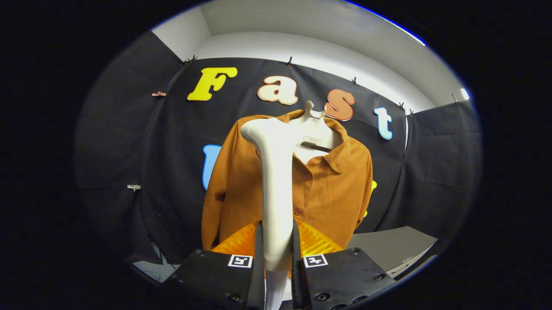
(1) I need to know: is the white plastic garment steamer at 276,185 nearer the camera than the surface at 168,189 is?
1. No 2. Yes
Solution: 2
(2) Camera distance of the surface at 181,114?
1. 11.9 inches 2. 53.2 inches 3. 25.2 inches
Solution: 3
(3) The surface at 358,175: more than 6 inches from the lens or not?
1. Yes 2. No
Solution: 1
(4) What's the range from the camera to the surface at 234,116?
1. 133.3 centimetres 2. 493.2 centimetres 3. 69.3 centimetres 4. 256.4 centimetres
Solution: 3
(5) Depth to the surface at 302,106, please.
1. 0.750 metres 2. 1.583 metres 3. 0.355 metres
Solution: 1
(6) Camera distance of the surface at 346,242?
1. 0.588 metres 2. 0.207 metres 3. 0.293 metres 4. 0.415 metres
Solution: 3
